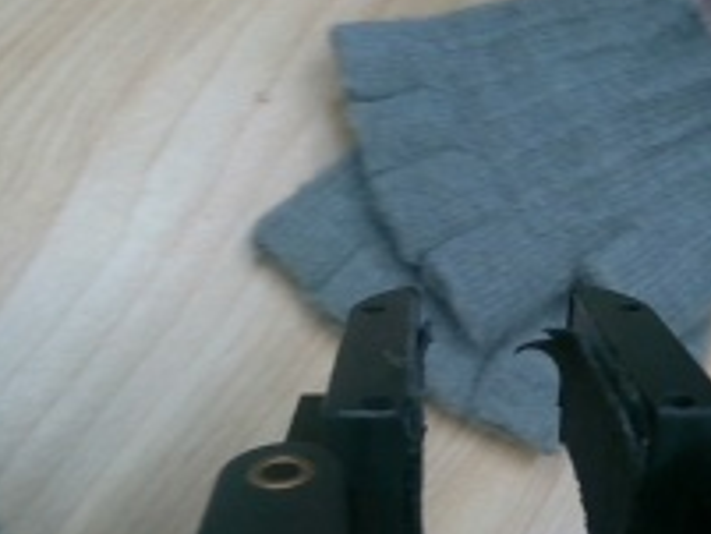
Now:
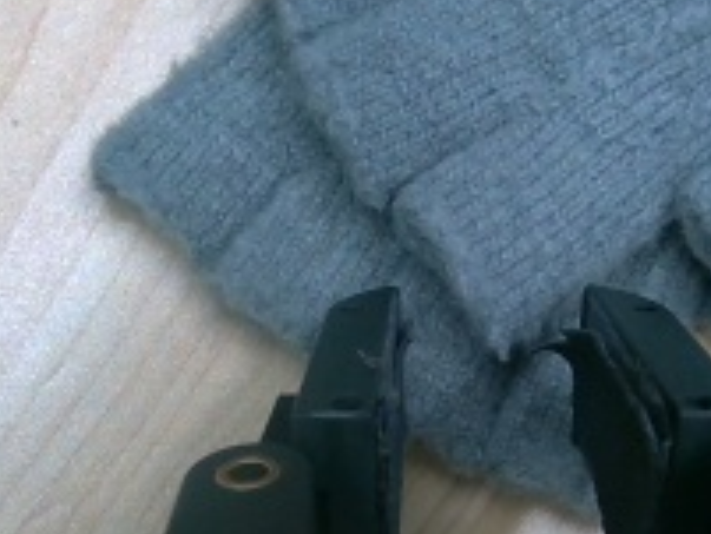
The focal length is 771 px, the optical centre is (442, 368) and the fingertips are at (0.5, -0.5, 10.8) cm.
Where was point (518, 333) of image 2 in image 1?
[488, 335]
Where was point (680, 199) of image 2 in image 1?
[580, 267]
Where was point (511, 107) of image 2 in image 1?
[487, 214]
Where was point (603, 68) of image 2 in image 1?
[538, 197]
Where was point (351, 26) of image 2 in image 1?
[404, 169]
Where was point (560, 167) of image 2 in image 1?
[514, 247]
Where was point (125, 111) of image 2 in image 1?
[272, 206]
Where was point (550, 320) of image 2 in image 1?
[506, 330]
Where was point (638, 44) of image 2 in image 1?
[557, 184]
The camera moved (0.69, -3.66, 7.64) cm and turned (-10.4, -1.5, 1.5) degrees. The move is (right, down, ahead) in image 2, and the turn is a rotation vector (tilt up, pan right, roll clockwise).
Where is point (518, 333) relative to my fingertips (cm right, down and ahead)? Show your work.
Match in image 1: (488, 335)
Lens distortion: small
Without the rotation = (488, 335) rotated by (10.4, 1.5, -1.5) degrees = (507, 190)
Parallax in y = 190 - 333 = -143 px
Pixels from centre = 190 - 368 = -178 px
Depth = (focal length * move down - pixels from centre * move ahead) / parallax = (771 * (-3.66) - (-178) * 7.64) / (-143) = (-2821.86 - (-1359.92)) / (-143) = -1461.94 / (-143) = 10.2 cm
Right of the camera = (x - centre x) * depth / focal length = (518 - 442) * 10.2 / 771 = 1.0 cm
Down from the camera = (y - centre y) * depth / focal length = (333 - 368) * 10.2 / 771 = -0.5 cm
Offset = (right, down, depth) - fingertips = (1.0, -0.5, 10.2) - (0.5, -0.5, 10.8) = (0.5, 0.0, -0.6) cm
Would closing now pinch that exact spot? yes
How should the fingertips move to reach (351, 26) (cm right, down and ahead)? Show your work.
Match in image 1: (404, 169)
Lens distortion: small
Without the rotation = (404, 169) rotated by (10.4, 1.5, -1.5) degrees = (415, 12)
Parallax in x = 415 - 351 = 64 px
Pixels from centre = 415 - 442 = -27 px
Depth = (focal length * move right - pixels from centre * move ahead) / parallax = (771 * 0.69 - (-27) * 7.64) / 64 = (531.99 - (-206.28)) / 64 = 738.27 / 64 = 11.5 cm
Right of the camera = (x - centre x) * depth / focal length = (351 - 442) * 11.5 / 771 = -1.4 cm
Down from the camera = (y - centre y) * depth / focal length = (26 - 368) * 11.5 / 771 = -5.1 cm
Offset = (right, down, depth) - fingertips = (-1.4, -5.1, 11.5) - (0.5, -0.5, 10.8) = (-1.9, -4.6, 0.7) cm
Would closing now pinch that exact spot? no
